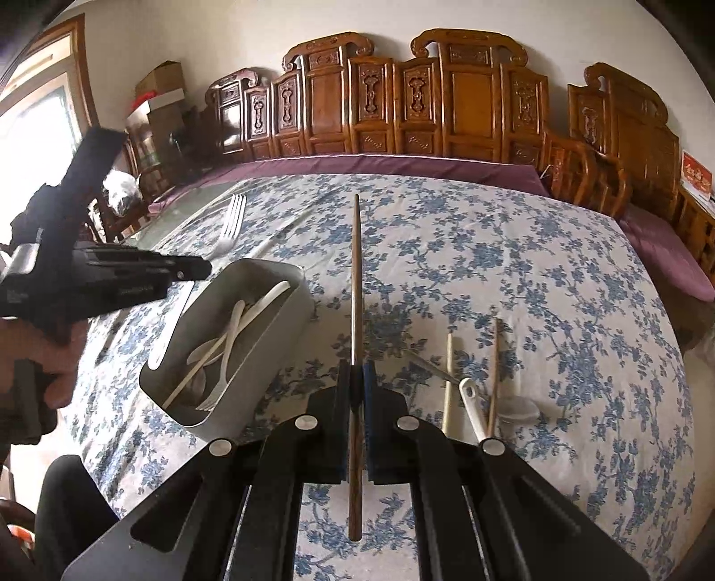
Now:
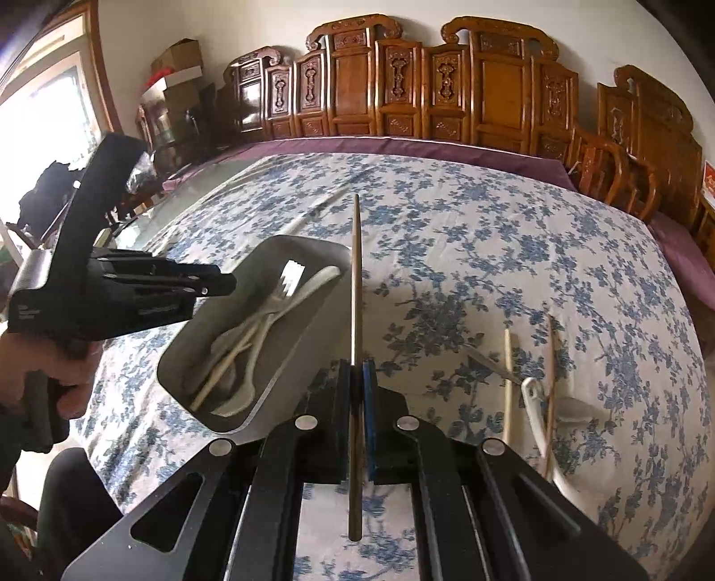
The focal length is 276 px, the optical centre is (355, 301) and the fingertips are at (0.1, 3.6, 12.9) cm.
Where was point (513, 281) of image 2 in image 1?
[461, 288]
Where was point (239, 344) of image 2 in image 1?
[208, 353]
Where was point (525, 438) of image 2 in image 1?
[465, 435]
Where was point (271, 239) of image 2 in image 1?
[238, 262]
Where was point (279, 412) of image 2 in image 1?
[243, 411]
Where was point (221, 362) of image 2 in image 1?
[192, 369]
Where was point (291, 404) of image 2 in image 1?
[252, 404]
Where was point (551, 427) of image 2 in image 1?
[492, 425]
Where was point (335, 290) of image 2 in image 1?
[287, 302]
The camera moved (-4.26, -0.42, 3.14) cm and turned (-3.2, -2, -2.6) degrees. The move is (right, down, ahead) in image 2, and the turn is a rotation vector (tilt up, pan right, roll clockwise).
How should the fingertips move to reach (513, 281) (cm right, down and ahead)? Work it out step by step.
Same point in image 1: (461, 288)
Lens distortion: too large to triangulate
Estimated depth ≈ 28.7 cm
Right of the camera ≈ 18.6 cm
Down from the camera ≈ -2.4 cm
From the fingertips = (right, down, depth) - fingertips = (18.6, -2.4, 28.7) - (0.1, 3.6, 12.9) = (18.5, -6.0, 15.8) cm
Between the fingers? no
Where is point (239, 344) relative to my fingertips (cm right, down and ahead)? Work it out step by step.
Same point in image 1: (208, 353)
Lens distortion: too large to triangulate
Estimated depth ≈ 25.1 cm
Right of the camera ≈ -11.4 cm
Down from the camera ≈ 4.2 cm
From the fingertips = (right, down, depth) - fingertips = (-11.4, 4.2, 25.1) - (0.1, 3.6, 12.9) = (-11.5, 0.6, 12.2) cm
Between the fingers? no
